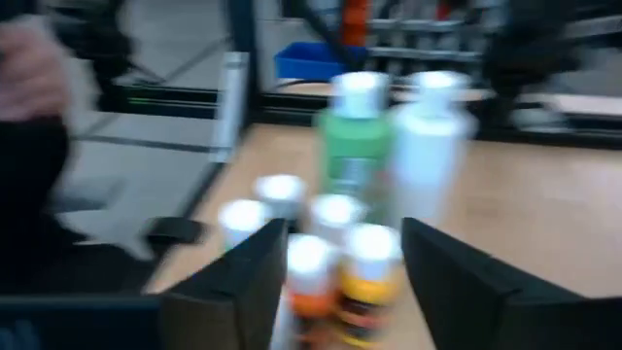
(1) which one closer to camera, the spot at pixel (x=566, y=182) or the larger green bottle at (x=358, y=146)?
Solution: In the depth comparison of the spot at pixel (x=566, y=182) and the larger green bottle at (x=358, y=146), the closer one is the larger green bottle at (x=358, y=146).
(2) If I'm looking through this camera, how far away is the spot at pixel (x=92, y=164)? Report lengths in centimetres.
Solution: Measured from the camera, the spot at pixel (x=92, y=164) is 179.1 centimeters away.
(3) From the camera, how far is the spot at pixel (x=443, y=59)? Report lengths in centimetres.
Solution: The range from the camera to the spot at pixel (x=443, y=59) is 177.7 centimeters.
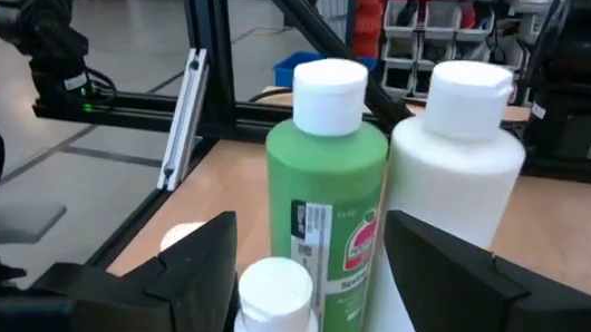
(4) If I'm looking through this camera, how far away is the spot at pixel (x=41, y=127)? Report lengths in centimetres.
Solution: Measured from the camera, the spot at pixel (x=41, y=127) is 226.3 centimeters away.
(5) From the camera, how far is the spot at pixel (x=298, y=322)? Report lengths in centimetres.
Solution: The range from the camera to the spot at pixel (x=298, y=322) is 12.7 centimeters.
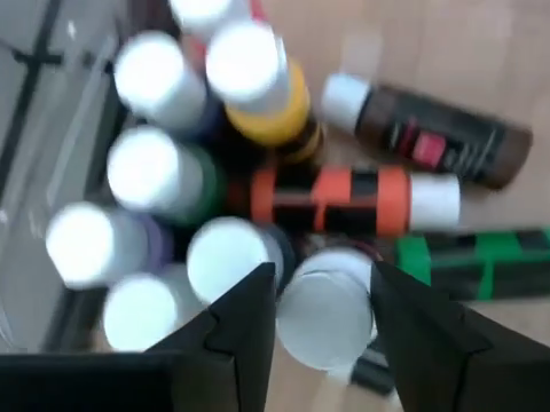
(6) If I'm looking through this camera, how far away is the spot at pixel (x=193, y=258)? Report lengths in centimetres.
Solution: Measured from the camera, the spot at pixel (x=193, y=258) is 10.7 centimeters away.
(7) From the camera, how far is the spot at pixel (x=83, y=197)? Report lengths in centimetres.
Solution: The range from the camera to the spot at pixel (x=83, y=197) is 23.7 centimeters.
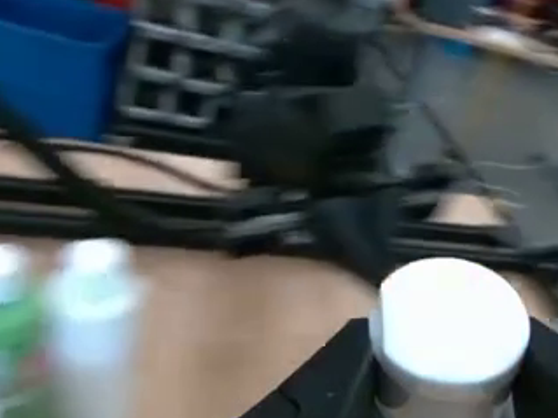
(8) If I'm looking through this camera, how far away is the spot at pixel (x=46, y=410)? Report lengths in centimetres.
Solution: Measured from the camera, the spot at pixel (x=46, y=410) is 39.4 centimeters away.
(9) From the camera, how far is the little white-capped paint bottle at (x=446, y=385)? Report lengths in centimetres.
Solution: The range from the camera to the little white-capped paint bottle at (x=446, y=385) is 8.4 centimeters.
